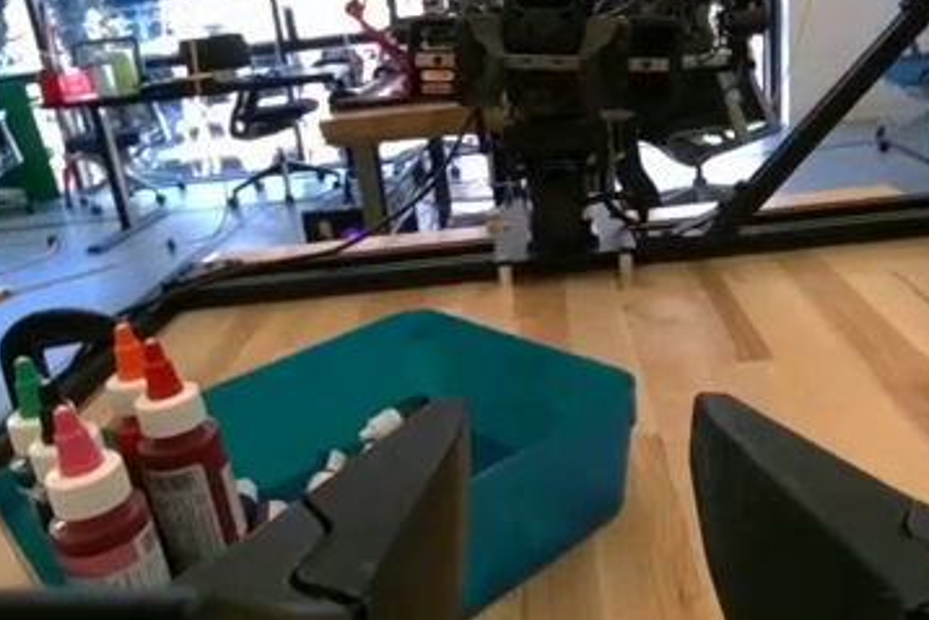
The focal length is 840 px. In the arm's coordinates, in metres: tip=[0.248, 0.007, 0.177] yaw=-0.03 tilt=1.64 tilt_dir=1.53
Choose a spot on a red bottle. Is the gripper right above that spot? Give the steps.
Red bottle: pixel (125, 385)
Where the gripper would land: below the image
Gap right in the image ≈ -0.192 m
Gap up in the image ≈ 0.250 m
Image right, in the arm's axes = (cos(yaw), sin(yaw)) = (cos(-0.03), sin(-0.03)) = (1.000, -0.030)
Image up, in the arm's axes = (-sin(yaw), cos(yaw)) = (0.030, 1.000)
Move = gap right × image right + gap up × image up = -0.192 × (1.000, -0.030) + 0.250 × (0.030, 1.000) = (-0.184, 0.256) m
New position = tip + move = (0.248, 0.007) + (-0.184, 0.256) = (0.064, 0.263) m
Distance to move = √((-0.184)² + 0.256²) = 0.315 m
Lined up (within 0.02 m)? 0.315 ≥ 0.02, so no
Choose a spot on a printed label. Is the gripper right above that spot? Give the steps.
Printed label: pixel (131, 566)
Where the gripper would land: below the image
Gap right in the image ≈ -0.166 m
Gap up in the image ≈ 0.171 m
Image right, in the arm's axes = (cos(yaw), sin(yaw)) = (cos(-0.03), sin(-0.03)) = (1.000, -0.030)
Image up, in the arm's axes = (-sin(yaw), cos(yaw)) = (0.030, 1.000)
Move = gap right × image right + gap up × image up = -0.166 × (1.000, -0.030) + 0.171 × (0.030, 1.000) = (-0.161, 0.176) m
New position = tip + move = (0.248, 0.007) + (-0.161, 0.176) = (0.087, 0.183) m
Distance to move = √((-0.161)² + 0.176²) = 0.239 m
Lined up (within 0.02 m)? 0.239 ≥ 0.02, so no
